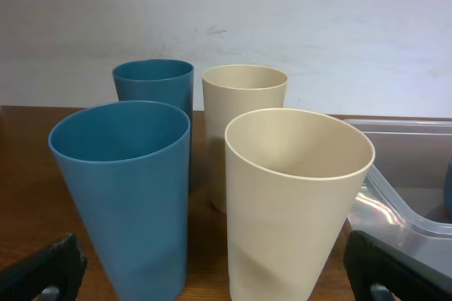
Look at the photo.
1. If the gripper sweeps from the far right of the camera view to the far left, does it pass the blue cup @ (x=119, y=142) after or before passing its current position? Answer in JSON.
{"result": "after"}
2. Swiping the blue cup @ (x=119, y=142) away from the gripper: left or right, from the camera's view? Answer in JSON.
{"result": "left"}
